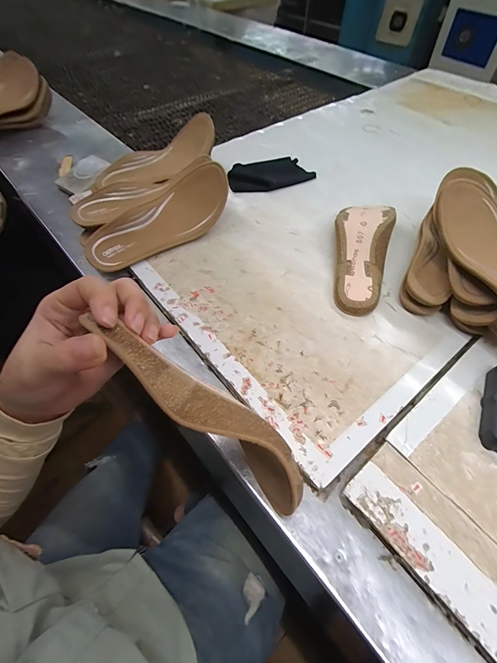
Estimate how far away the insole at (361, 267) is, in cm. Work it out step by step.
Edge pixels: (364, 206), (363, 316)
Physical span ≈ 16.7 cm
Apparent span = √((364 - 363)² + (316 - 206)²) = 110 px
Focal length ≈ 320 px
Distance from the camera = focal length × physical span / apparent span = 320 × 16.7 / 110 = 48.6 cm
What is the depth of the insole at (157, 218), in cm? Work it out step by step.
Edge pixels: (91, 265), (226, 175)
Physical span ≈ 25.4 cm
Apparent span = √((226 - 91)² + (265 - 175)²) = 162 px
Distance from the camera = focal length × physical span / apparent span = 320 × 25.4 / 162 = 50.2 cm
